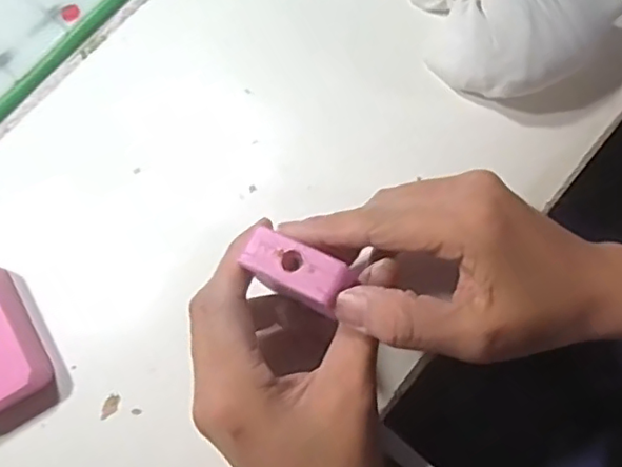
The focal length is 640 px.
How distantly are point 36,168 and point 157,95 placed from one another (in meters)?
0.074

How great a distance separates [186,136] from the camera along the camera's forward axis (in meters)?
0.367

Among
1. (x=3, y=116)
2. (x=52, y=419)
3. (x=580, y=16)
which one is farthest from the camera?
(x=3, y=116)

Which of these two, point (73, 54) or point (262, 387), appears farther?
point (73, 54)

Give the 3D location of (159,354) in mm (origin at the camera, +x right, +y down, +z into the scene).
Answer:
(-75, 62, 342)

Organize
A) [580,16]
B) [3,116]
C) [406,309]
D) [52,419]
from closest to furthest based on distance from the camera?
1. [406,309]
2. [580,16]
3. [52,419]
4. [3,116]

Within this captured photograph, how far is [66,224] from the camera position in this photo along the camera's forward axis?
1.185 ft

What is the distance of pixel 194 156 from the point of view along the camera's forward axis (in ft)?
1.189

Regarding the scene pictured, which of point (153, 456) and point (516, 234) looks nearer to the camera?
point (516, 234)

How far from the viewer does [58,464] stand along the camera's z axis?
333 millimetres

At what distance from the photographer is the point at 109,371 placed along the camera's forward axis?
1.120ft

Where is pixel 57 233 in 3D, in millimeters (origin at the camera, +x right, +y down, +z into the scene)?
(-130, 0, 360)

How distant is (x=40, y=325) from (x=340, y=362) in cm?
17.1

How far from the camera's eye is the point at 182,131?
1.205 feet

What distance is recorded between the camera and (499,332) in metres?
0.244

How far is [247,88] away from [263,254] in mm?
139

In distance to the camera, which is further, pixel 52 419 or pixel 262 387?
pixel 52 419

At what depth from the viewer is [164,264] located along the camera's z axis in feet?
1.158

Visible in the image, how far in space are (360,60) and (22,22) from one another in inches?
7.43

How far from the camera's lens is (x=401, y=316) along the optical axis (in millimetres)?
240

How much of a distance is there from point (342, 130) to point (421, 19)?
7.9cm

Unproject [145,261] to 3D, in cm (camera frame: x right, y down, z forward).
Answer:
(-8.4, 1.5, 35.4)

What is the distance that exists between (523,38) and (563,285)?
0.130 meters
